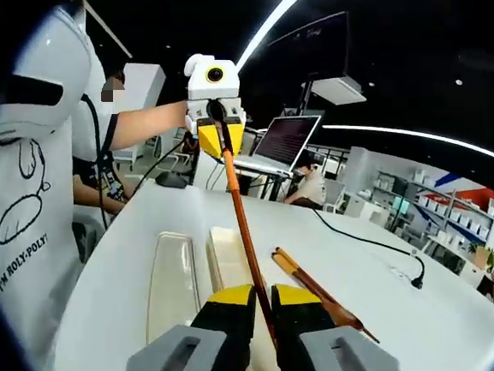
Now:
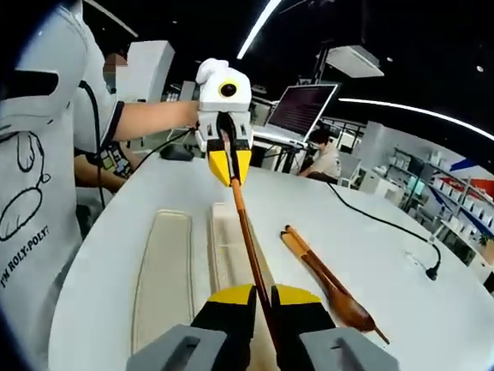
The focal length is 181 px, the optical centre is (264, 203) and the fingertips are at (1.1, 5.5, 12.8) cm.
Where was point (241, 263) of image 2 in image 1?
[239, 278]
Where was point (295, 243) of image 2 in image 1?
[286, 262]
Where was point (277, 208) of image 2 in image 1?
[266, 233]
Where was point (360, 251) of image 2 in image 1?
[345, 268]
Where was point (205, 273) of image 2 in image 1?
[209, 290]
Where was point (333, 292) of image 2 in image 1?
[323, 301]
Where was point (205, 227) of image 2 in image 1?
[204, 248]
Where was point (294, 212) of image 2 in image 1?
[283, 236]
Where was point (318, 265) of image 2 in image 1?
[307, 279]
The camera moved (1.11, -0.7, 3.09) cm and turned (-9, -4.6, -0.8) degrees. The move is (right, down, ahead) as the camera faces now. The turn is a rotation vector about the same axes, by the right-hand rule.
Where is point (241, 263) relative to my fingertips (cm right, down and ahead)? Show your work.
In image 1: (239, 278)
Lens distortion: too large to triangulate
Estimated depth ≈ 19.2 cm
Right of the camera ≈ -2.6 cm
Down from the camera ≈ 6.7 cm
Offset = (right, down, depth) - fingertips = (-2.6, 6.7, 19.2) - (1.1, 5.5, 12.8) = (-3.7, 1.2, 6.4) cm
Between the fingers? no
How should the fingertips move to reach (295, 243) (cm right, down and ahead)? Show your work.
In image 1: (286, 262)
Lens distortion: too large to triangulate
Estimated depth ≈ 24.7 cm
Right of the camera ≈ 4.3 cm
Down from the camera ≈ 5.7 cm
Offset = (right, down, depth) - fingertips = (4.3, 5.7, 24.7) - (1.1, 5.5, 12.8) = (3.2, 0.2, 11.9) cm
Between the fingers? no
